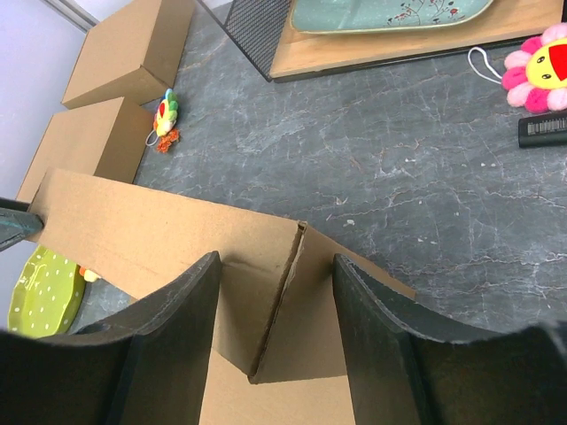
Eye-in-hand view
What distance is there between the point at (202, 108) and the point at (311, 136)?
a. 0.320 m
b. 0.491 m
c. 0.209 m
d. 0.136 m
c. 0.209 m
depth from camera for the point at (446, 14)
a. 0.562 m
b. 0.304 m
b. 0.304 m
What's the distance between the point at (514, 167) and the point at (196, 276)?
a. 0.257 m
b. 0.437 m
a. 0.257 m
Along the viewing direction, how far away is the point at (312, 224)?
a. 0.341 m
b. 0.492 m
a. 0.341 m
